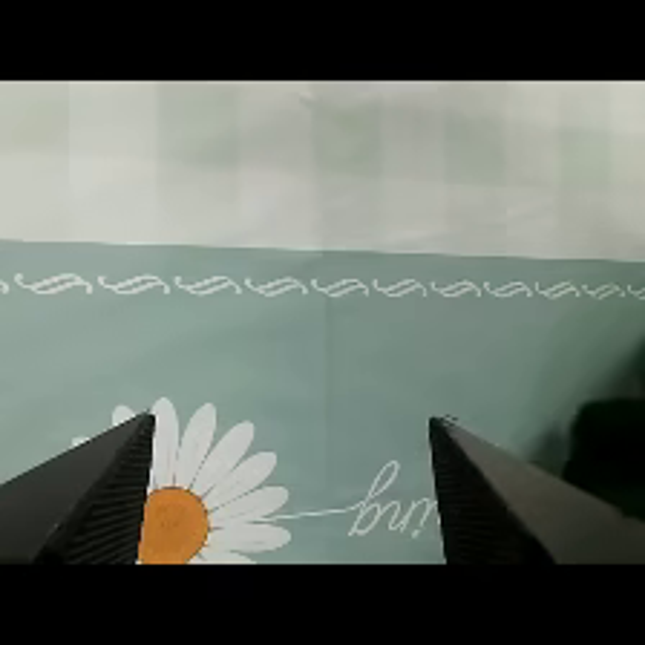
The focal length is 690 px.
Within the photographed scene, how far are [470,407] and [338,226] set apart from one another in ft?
0.40

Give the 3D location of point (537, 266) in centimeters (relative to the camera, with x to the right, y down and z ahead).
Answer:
(13.5, -3.9, 39.6)

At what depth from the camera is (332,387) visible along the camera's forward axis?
0.35m

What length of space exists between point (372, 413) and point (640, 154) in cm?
23.8

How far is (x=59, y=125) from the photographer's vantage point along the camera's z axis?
0.30m

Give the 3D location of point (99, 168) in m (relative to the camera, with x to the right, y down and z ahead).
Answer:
(-0.091, -0.074, 0.311)

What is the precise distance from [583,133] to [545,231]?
6.6cm

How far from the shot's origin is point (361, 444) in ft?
1.17

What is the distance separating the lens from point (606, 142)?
0.41 meters

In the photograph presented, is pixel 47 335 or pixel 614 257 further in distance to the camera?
pixel 614 257

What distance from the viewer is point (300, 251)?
1.134 feet

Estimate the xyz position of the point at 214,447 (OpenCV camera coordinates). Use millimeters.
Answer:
(-41, 54, 329)

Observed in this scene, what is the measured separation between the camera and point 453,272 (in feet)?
1.24

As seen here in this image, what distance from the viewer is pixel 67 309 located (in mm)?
306

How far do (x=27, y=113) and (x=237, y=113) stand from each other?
0.312ft

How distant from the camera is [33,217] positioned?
0.30 m

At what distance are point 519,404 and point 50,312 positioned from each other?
0.25m

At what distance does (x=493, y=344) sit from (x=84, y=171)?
23.1 centimetres

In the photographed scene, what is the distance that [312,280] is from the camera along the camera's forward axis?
34.7 centimetres
